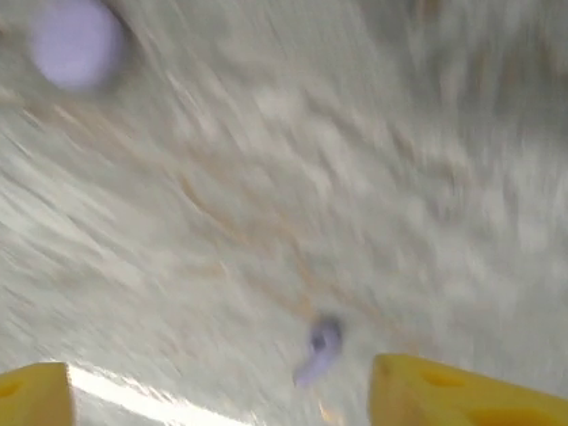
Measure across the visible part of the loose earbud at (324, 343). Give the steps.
True span: about 3.5 cm
Edges: (308, 385), (336, 316)
Apparent span = sqrt((336 - 308)^2 + (385 - 316)^2) = 74 px
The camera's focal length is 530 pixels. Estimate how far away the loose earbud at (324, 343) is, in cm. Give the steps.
Distance from the camera = focal length * true span / apparent span = 530 * 3.5 / 74 = 25.1 cm
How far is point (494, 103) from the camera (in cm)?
23.0
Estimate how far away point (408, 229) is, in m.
0.237
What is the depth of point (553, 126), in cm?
22.3
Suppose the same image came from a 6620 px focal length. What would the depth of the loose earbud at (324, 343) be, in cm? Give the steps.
Distance from the camera = focal length * true span / apparent span = 6620 * 3.5 / 74 = 313.1 cm
